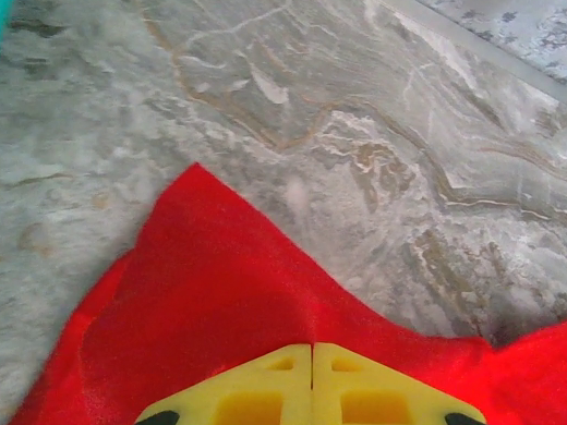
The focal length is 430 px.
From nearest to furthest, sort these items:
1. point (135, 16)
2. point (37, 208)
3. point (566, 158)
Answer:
point (37, 208), point (135, 16), point (566, 158)

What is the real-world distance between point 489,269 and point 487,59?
0.184 metres

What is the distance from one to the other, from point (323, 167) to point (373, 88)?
0.076 m

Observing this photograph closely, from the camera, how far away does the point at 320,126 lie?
0.922 feet

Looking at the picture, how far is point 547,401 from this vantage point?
32.0 centimetres

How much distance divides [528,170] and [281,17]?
0.249 m

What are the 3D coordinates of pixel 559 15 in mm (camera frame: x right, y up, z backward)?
(235, 168, -347)

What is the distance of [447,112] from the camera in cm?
33.2

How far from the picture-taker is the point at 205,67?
254 millimetres

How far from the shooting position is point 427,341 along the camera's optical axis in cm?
27.9

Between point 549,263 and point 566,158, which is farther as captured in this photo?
point 566,158

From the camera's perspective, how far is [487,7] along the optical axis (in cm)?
35.3

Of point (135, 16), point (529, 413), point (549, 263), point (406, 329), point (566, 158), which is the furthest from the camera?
point (566, 158)

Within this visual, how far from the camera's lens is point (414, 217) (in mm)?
303

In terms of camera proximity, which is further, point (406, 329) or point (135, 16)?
point (406, 329)

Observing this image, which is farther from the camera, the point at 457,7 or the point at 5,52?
the point at 457,7

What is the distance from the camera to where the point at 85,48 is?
22.8 centimetres

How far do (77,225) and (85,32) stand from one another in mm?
103

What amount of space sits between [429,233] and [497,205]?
81mm

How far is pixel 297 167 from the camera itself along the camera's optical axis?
270mm

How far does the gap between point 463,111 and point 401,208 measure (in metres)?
0.109

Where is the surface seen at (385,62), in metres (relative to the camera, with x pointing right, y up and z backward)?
(0.076, 0.111, -0.312)

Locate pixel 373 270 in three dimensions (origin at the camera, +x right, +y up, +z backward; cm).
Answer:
(6.0, -3.9, -28.2)
